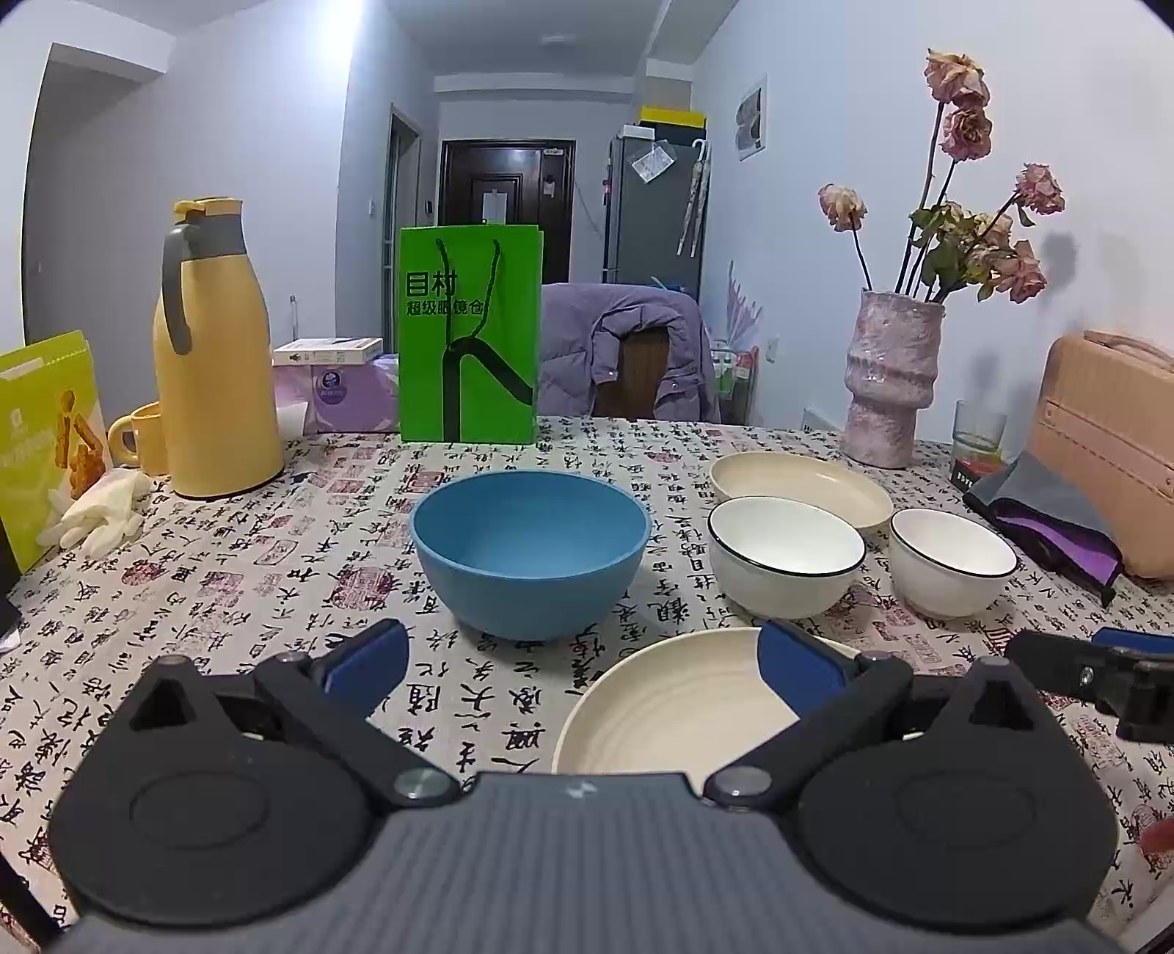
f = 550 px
1. With respect to the green paper bag at (470,282), does the blue bowl at (527,555) appear down or up in the frame?
down
2. Keeping the yellow mug where it is, which way must the blue bowl at (527,555) be moved to reach it, right or left?
left
3. The blue bowl at (527,555) is the target. Does the green paper bag at (470,282) need to go farther from the camera or closer to it to reach it? Answer with one word.
closer
4. Compared with the cream plate at (825,485), is the blue bowl at (527,555) on the right or the left in the picture?
left
5. Is the blue bowl at (527,555) too big across to fit between gripper fingers set to 60 mm?
Yes.
6. If the green paper bag at (470,282) had to go to where the yellow mug at (148,455) is, what would the move be in the camera's left/right, up/down and forward/back directions? Measure in millimeters.
left by 417, down by 209, back by 93
7. The cream plate at (825,485) won't move. To reach it, does the green paper bag at (470,282) go up or down in the image?
down
8. Against the blue bowl at (527,555), is the cream plate at (825,485) nearer to or farther from the camera? Reply closer or farther.
farther
